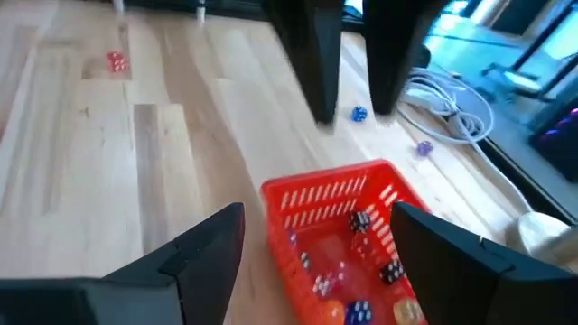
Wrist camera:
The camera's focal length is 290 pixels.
- quick one: in the image, would the blue die located at (358, 311) go down or up to get to the tiny red die located at (115, 57)?
A) up
B) down
- A
- Which way must the blue die located at (358, 311) move, left or right in the image, to line up with the gripper?
A) right
B) left
- B
- right or left: to end up in the horizontal centre of the frame, which way does the tiny red die located at (115, 57) move?
A) right
B) left
- A
- Seen from the camera, does the tiny red die located at (115, 57) have to move closer or farther to get over to the blue die located at (358, 311)?
A) closer
B) farther
- A
